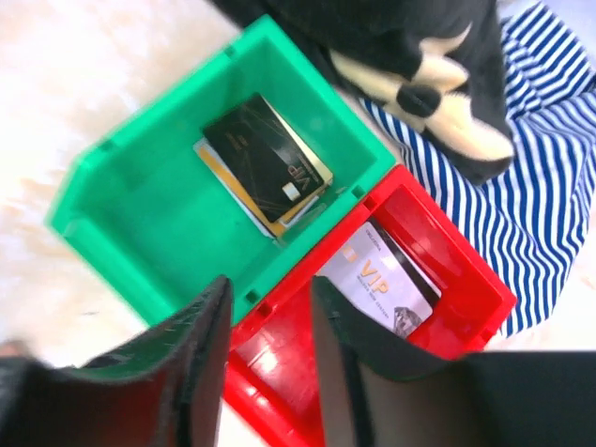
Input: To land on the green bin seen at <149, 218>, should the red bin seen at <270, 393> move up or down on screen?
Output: up
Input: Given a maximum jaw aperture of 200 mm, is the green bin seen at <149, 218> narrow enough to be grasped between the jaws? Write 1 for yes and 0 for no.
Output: 1
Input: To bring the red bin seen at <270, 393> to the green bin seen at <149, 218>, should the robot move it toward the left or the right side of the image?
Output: left
